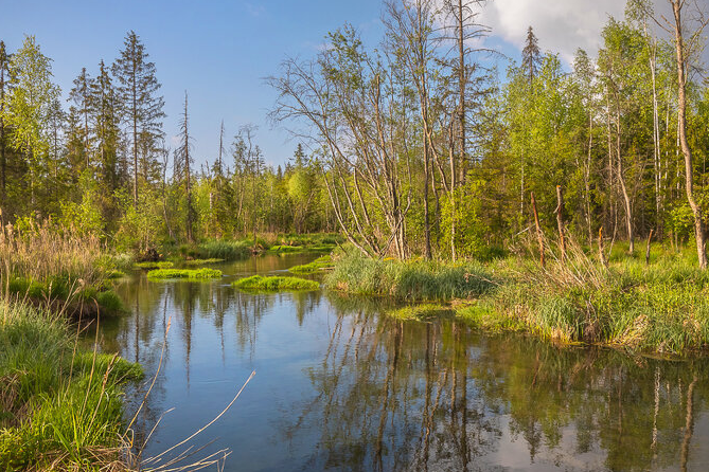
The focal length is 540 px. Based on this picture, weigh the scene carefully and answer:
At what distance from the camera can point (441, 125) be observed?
21152 mm

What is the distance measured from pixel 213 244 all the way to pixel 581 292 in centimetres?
2824

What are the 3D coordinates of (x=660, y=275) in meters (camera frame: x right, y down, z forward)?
(7.35, 0.95, 12.07)

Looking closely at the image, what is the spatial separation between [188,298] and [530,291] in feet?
35.2

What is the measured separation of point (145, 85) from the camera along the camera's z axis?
1639 inches

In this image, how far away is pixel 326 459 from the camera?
5.55m

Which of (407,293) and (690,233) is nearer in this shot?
(407,293)

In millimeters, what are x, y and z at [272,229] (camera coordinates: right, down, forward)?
(-7299, -655, 51023)

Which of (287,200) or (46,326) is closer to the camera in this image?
(46,326)

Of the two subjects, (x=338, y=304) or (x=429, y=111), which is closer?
(x=338, y=304)

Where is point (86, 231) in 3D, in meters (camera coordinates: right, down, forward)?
(-12.63, -0.24, 27.19)

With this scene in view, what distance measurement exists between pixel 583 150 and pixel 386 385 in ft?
77.0

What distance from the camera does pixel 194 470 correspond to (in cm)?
545

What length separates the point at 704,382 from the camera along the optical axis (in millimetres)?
7535

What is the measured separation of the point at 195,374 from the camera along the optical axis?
895 cm

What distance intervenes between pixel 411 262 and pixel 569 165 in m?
13.4

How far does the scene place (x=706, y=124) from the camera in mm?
28677

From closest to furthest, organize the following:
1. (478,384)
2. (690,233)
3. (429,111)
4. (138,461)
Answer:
1. (138,461)
2. (478,384)
3. (429,111)
4. (690,233)

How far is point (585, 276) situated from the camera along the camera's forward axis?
10.9 metres

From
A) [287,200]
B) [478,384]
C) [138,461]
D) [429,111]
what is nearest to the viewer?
[138,461]

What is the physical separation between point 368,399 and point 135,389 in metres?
3.33

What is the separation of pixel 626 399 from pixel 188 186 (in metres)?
38.5

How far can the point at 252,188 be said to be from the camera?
5008 centimetres
